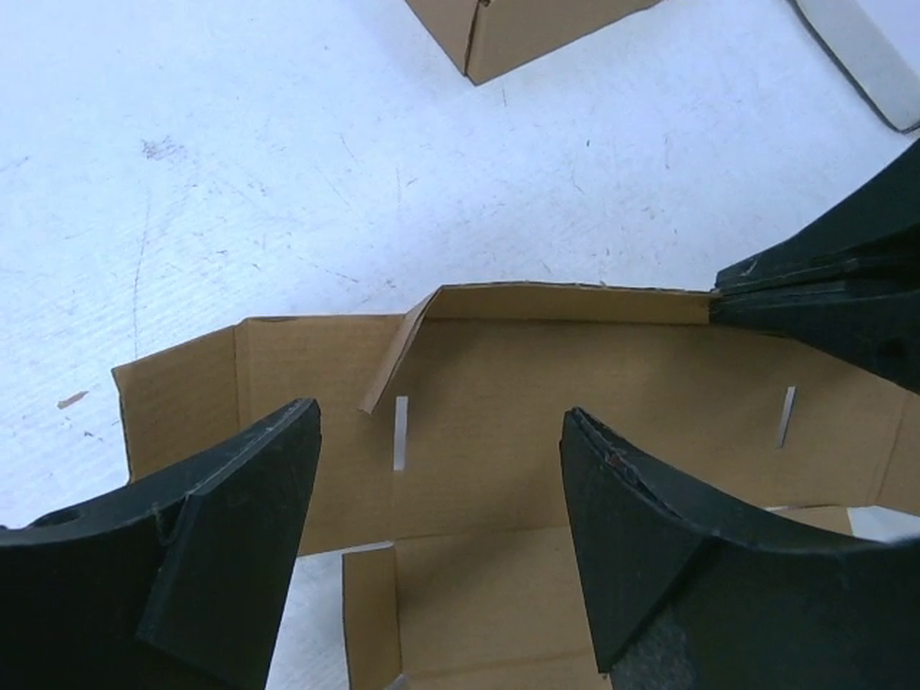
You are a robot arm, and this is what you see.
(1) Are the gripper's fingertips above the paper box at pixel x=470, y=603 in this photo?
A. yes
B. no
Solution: A.
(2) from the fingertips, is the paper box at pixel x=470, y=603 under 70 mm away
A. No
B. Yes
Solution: A.
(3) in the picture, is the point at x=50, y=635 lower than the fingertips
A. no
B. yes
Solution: B.
